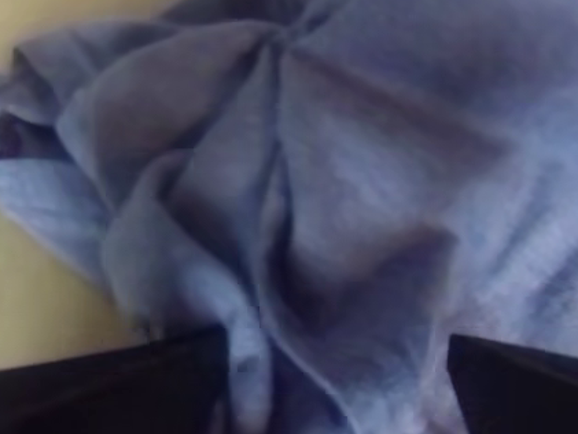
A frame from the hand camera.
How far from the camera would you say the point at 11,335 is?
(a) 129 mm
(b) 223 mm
a
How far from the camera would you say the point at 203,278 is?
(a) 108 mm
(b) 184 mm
a
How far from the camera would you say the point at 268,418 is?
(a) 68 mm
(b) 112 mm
b
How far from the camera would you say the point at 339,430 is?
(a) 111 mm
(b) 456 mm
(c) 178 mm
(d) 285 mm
a
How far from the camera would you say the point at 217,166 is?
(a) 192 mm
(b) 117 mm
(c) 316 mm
b
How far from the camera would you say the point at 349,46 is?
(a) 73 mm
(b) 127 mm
b
